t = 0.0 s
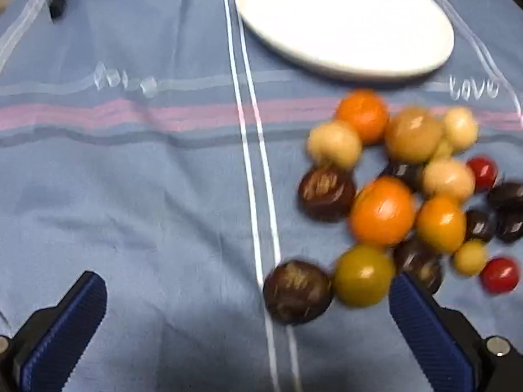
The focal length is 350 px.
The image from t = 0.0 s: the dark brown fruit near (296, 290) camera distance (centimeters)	19.6
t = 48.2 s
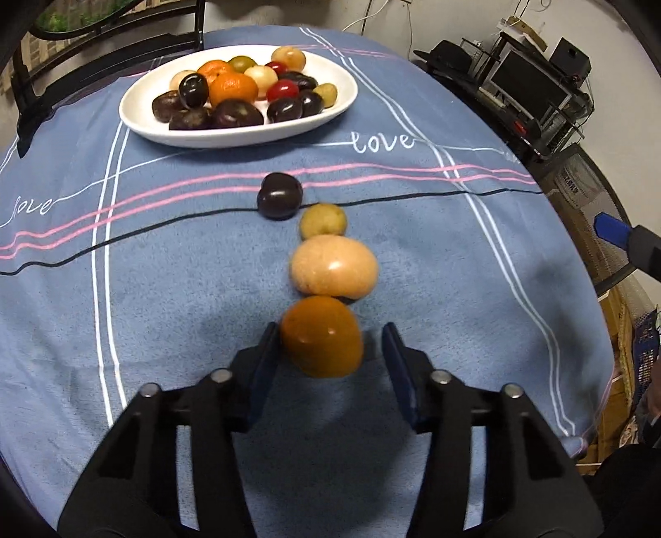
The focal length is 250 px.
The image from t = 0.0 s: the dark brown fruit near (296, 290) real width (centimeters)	4.2
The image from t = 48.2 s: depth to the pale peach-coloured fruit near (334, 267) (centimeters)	11.8
